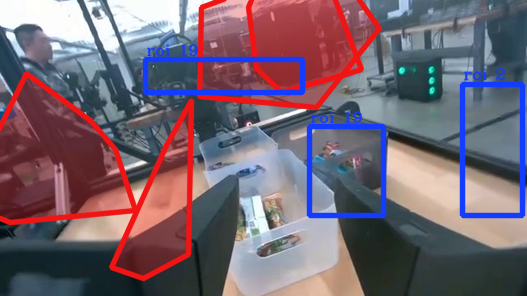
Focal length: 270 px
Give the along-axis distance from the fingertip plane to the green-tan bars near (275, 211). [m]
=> approximately 0.229 m
